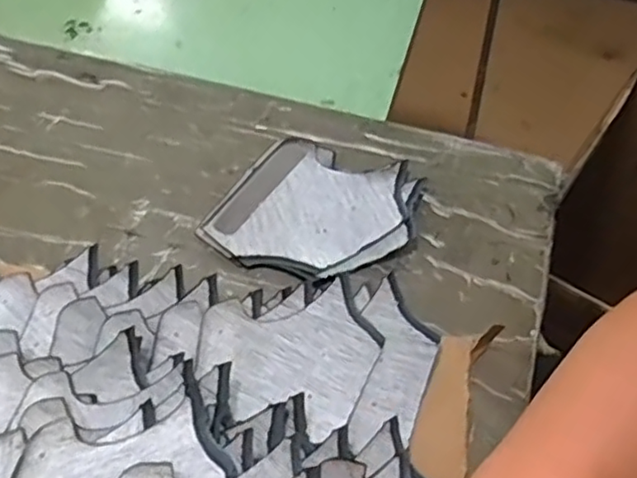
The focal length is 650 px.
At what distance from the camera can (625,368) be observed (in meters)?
0.304

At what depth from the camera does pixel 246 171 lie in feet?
1.572

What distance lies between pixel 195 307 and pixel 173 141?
0.501 feet

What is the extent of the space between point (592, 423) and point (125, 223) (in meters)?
0.327

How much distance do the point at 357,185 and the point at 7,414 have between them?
10.44 inches

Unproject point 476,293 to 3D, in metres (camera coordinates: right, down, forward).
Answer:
(0.106, 0.037, 0.438)

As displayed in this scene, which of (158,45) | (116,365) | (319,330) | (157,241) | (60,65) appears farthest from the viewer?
(158,45)

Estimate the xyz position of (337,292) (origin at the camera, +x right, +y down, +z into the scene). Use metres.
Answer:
(0.012, 0.034, 0.417)

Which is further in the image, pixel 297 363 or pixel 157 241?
pixel 157 241

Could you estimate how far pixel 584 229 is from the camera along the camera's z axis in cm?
94.9

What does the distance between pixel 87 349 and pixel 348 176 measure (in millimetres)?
212

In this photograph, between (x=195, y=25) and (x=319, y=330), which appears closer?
(x=319, y=330)

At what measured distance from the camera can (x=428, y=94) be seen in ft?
6.119

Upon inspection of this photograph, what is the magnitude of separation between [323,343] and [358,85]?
290 mm

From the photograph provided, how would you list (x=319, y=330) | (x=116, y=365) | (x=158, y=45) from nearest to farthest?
1. (x=116, y=365)
2. (x=319, y=330)
3. (x=158, y=45)

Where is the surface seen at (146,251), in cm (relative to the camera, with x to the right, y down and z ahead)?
(-12.0, 0.9, 45.7)

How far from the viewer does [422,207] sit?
1.549 ft

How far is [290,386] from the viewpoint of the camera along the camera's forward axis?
1.282 ft

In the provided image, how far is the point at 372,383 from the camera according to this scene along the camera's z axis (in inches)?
15.82

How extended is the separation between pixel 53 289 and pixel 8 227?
79 mm

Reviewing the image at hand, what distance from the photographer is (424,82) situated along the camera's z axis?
184.4 cm

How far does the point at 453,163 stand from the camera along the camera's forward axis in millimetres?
483

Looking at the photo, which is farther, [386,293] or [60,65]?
[60,65]
